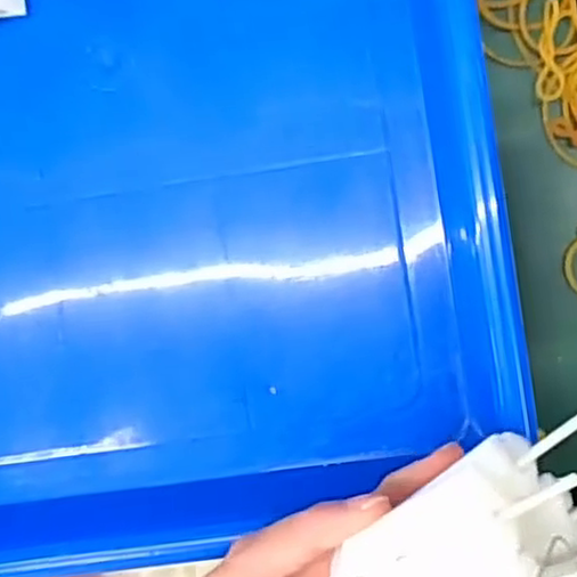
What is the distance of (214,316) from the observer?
0.277 meters

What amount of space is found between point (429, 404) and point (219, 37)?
0.144 meters

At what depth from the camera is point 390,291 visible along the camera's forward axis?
26.4cm

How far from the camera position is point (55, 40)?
0.283 meters

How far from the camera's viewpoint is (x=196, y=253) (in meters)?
0.276

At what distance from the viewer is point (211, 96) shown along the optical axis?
0.273 metres

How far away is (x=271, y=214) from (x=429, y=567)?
135mm

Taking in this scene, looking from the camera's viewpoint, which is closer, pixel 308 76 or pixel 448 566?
pixel 448 566

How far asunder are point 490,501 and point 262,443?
0.399 feet

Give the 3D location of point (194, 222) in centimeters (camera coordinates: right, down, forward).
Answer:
(-3.1, -2.3, 27.6)

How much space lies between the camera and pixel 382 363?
266 millimetres

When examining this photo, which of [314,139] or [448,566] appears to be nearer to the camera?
[448,566]

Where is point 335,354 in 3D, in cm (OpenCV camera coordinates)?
(1.7, 2.2, 26.9)

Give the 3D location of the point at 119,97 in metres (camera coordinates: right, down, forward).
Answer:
(-0.057, -0.066, 0.279)

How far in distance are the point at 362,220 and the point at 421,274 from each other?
2.7 cm

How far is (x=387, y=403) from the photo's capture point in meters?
0.266

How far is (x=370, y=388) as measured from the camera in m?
0.267

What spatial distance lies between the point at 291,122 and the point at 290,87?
0.039 ft

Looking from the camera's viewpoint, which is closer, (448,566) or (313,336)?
(448,566)

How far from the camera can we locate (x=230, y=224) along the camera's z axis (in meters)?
0.272

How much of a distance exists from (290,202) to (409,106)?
0.052m
